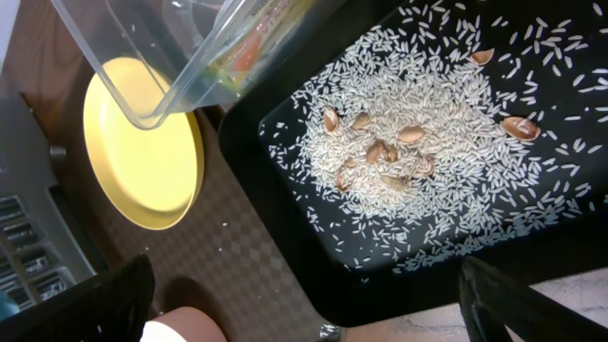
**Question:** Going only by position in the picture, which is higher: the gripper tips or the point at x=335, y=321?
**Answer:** The gripper tips are higher in the picture.

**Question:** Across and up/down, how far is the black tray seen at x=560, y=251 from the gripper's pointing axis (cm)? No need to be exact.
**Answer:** In the tool frame, pointing the fingers straight at the black tray seen at x=560, y=251 calls for a shift of 15 centimetres to the right and 4 centimetres down.

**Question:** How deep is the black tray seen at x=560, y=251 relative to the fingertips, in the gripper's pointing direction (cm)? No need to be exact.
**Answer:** The black tray seen at x=560, y=251 is 7 centimetres ahead.

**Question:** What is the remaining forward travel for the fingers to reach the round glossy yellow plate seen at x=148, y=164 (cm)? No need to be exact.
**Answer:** I'd say 25 centimetres.

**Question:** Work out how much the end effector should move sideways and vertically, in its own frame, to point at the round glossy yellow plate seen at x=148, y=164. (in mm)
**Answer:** Go 177 millimetres to the left and 70 millimetres down.

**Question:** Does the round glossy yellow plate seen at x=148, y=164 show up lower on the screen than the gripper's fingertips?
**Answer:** No.

